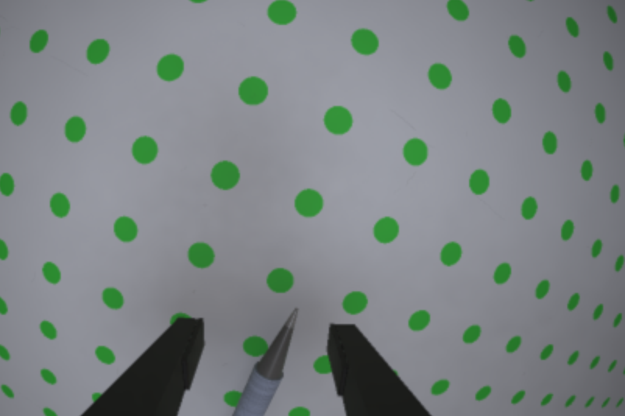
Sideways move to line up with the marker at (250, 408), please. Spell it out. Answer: Left by eight millimetres
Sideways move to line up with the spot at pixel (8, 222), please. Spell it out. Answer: Left by one hundred twenty-two millimetres
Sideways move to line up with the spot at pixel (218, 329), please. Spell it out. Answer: Left by twenty-one millimetres
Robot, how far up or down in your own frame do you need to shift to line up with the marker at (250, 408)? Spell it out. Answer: Down by fifty millimetres
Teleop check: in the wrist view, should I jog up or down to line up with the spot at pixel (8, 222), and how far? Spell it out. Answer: Up by thirty-two millimetres
